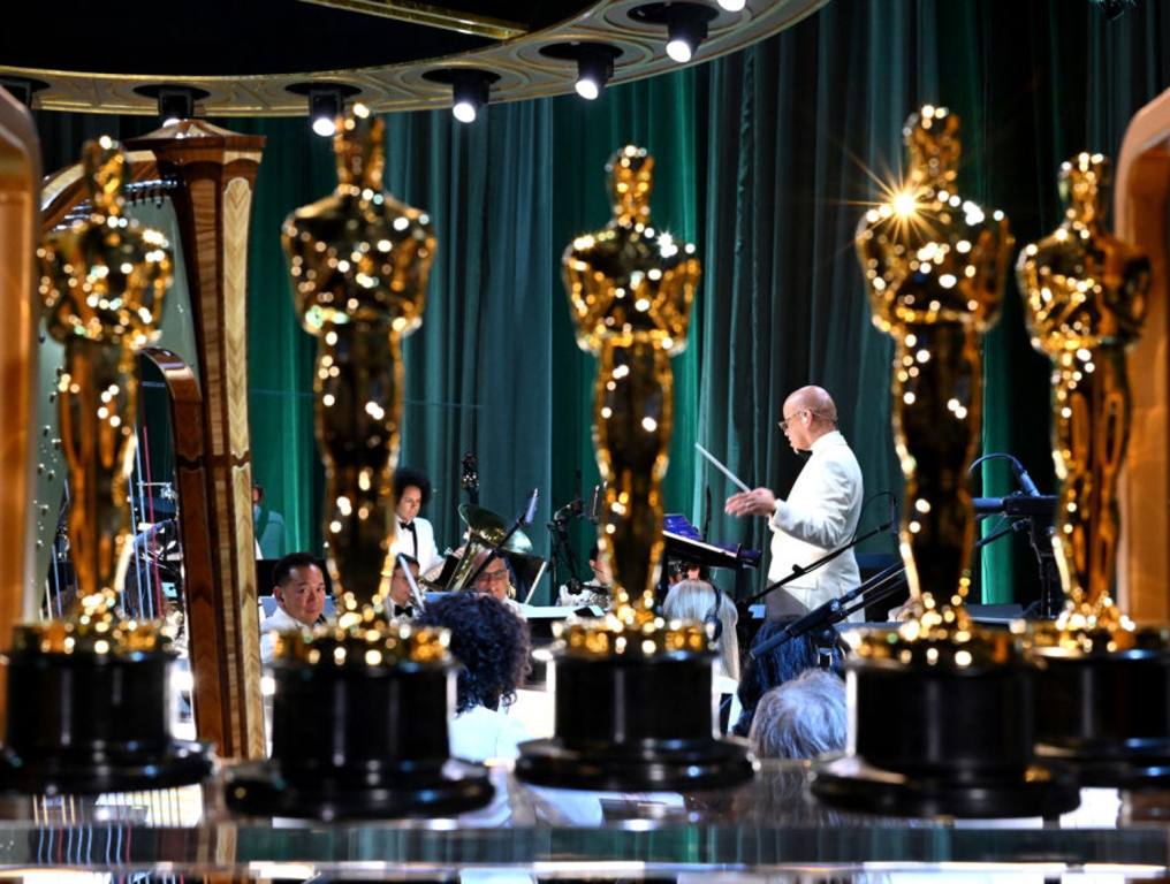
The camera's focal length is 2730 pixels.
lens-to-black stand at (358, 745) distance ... 136 centimetres
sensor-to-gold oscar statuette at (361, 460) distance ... 137 centimetres
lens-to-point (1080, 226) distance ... 141 centimetres
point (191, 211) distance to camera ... 197 centimetres
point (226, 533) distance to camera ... 204 centimetres
